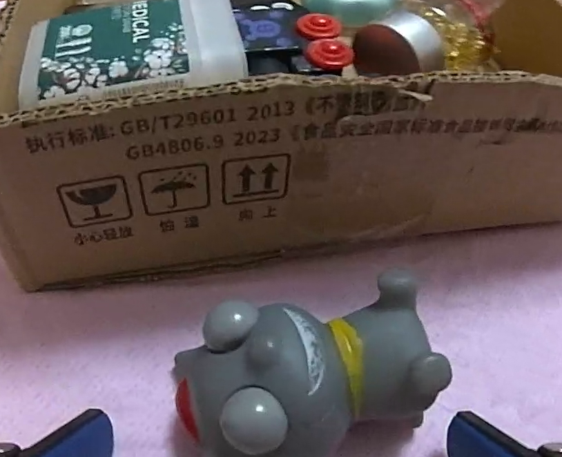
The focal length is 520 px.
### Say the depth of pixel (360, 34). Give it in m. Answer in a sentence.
Along the camera's viewing axis, pixel (360, 34) is 0.207 m out.

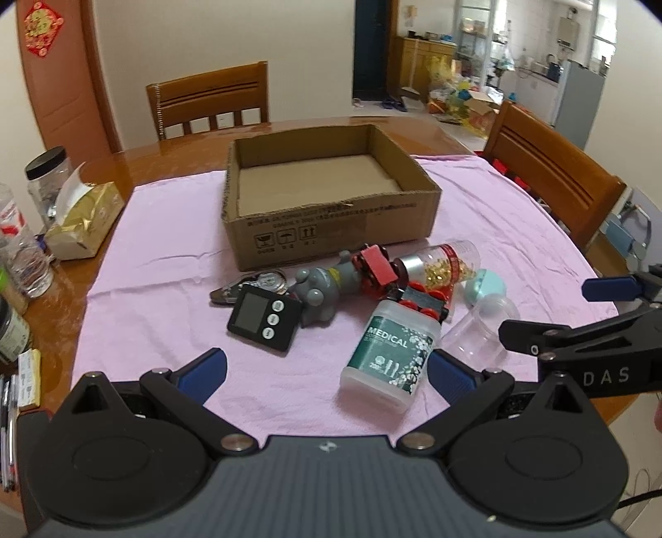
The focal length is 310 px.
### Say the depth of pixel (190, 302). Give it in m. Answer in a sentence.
Along the camera's viewing axis, pixel (190, 302) is 0.323 m out.

